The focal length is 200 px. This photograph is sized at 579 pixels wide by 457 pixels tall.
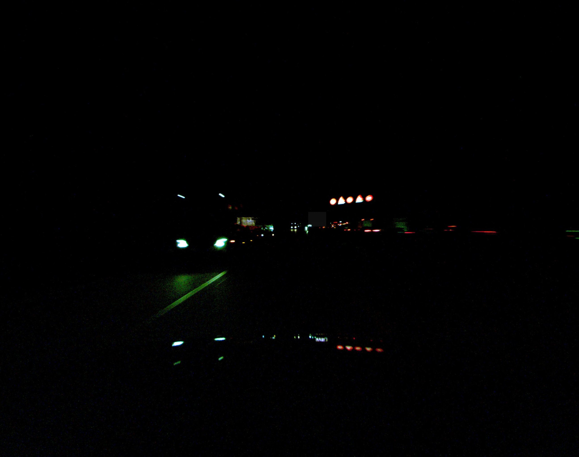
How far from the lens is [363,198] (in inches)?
1677

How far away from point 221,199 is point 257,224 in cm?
708

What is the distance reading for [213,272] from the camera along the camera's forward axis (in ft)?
26.6

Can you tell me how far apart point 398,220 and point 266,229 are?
1975cm

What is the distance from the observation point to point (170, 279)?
23.0 ft

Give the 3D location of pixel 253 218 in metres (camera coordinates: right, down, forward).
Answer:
(-2.79, -0.95, 15.25)

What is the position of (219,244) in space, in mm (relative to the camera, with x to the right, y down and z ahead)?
(-3344, 648, 9483)

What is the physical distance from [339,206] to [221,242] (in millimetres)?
37146

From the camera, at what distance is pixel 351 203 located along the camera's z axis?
4348 centimetres

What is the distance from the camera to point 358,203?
43.1 m

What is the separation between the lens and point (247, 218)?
43.5 feet

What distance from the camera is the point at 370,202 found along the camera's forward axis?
43100mm

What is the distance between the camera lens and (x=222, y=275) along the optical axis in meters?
7.47

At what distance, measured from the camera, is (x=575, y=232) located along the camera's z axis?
18.3 feet

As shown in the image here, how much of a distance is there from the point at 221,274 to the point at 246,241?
5.51m

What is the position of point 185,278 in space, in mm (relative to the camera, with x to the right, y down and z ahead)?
(-3695, 1682, 7159)
